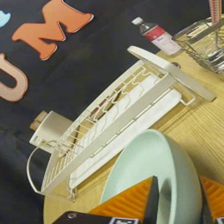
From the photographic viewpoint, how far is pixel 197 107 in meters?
0.254

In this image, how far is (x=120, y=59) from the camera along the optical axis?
2.554ft

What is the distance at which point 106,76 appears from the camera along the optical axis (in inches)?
32.29

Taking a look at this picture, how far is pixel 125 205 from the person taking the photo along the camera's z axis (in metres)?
0.099

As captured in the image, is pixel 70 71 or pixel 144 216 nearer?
pixel 144 216

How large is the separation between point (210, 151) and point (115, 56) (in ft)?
2.243

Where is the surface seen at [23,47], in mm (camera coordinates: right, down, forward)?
(-447, -341, 748)

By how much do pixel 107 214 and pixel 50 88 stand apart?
2.781ft

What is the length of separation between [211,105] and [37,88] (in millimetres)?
827

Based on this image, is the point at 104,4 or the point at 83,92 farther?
the point at 83,92

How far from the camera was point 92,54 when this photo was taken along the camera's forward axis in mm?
770

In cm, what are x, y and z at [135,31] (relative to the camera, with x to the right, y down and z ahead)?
(7.6, -39.3, 70.8)

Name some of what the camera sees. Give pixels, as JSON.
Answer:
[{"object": "clear bottle", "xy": [156, 36]}, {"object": "white wire dish rack", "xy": [119, 121]}, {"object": "metal wire basket", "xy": [218, 48]}]

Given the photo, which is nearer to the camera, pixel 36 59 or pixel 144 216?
pixel 144 216

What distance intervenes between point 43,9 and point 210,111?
0.827 m

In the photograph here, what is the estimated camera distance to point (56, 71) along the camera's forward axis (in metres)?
0.813

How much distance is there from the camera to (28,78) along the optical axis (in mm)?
832

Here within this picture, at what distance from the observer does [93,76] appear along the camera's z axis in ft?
2.702
